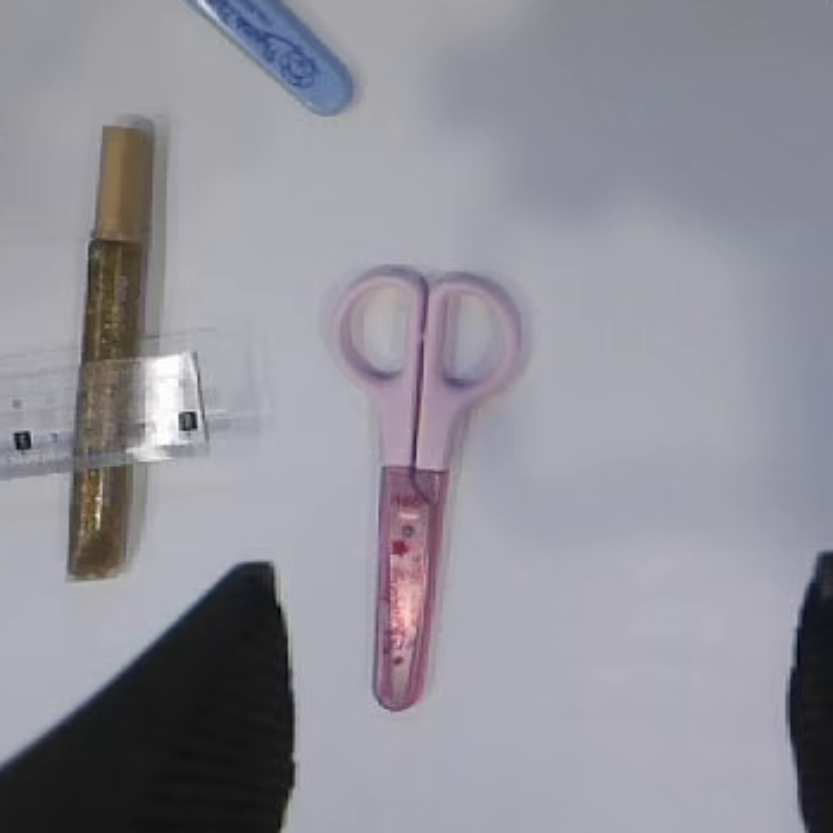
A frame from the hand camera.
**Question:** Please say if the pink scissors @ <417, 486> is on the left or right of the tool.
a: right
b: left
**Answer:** b

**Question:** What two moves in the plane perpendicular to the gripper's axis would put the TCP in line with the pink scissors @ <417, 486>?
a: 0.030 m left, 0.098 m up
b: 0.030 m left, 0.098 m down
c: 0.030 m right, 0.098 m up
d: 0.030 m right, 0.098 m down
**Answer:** b

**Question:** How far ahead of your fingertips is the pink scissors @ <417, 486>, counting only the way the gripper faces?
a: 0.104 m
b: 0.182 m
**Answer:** b

